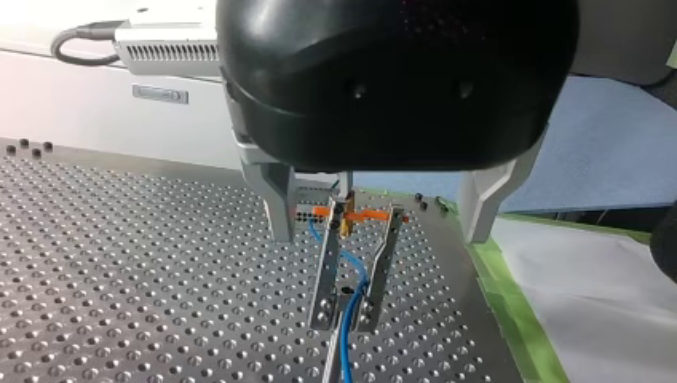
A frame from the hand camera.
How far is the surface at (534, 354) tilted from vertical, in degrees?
89

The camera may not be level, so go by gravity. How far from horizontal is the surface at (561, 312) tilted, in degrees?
5

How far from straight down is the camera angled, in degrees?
69

